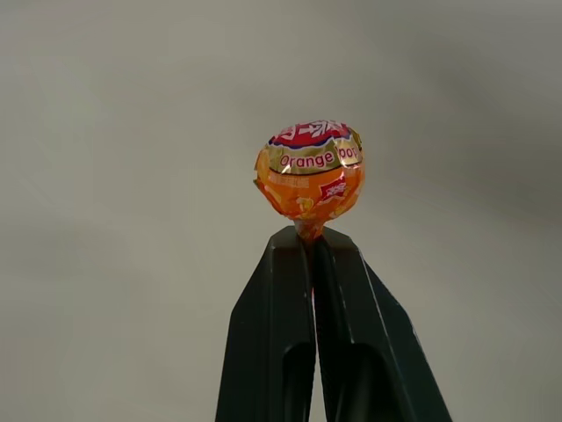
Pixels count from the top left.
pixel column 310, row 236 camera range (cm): 9
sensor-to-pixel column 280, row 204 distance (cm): 8
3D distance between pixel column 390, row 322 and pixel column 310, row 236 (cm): 3
